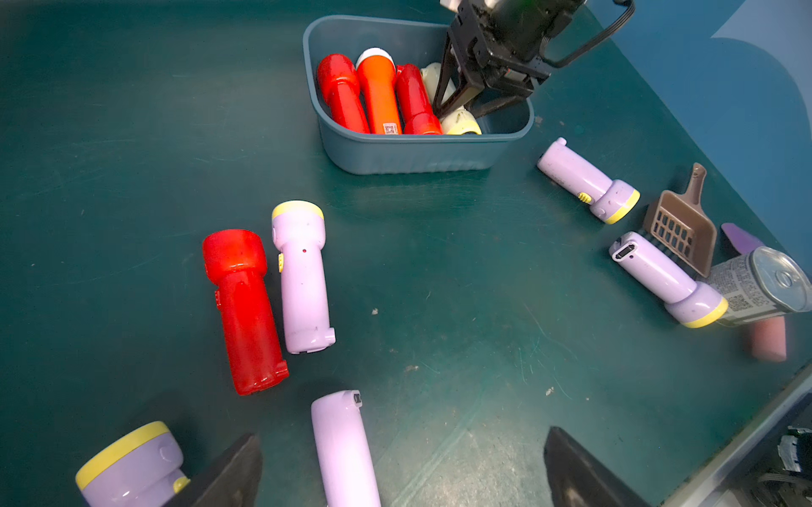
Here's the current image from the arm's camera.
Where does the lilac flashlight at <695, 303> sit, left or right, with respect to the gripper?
right
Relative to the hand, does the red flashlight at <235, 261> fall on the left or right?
left
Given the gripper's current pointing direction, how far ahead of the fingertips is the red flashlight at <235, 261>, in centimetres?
13.0
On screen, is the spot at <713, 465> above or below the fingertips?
below
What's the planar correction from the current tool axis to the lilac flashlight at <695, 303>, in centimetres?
right: 31.4 / down: 8.4
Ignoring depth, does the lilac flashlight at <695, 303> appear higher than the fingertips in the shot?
yes
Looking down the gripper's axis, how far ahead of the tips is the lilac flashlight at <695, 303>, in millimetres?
191
